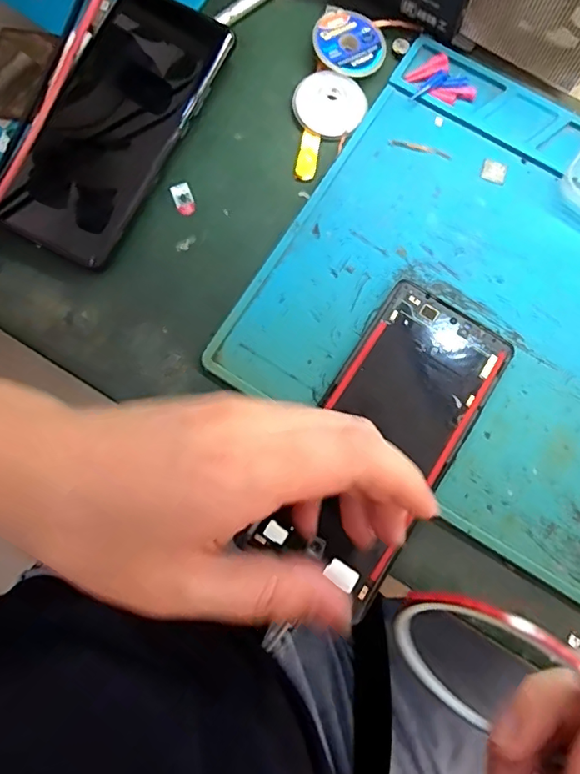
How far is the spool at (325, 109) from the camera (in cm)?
31.8
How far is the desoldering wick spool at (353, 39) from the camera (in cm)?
32.5
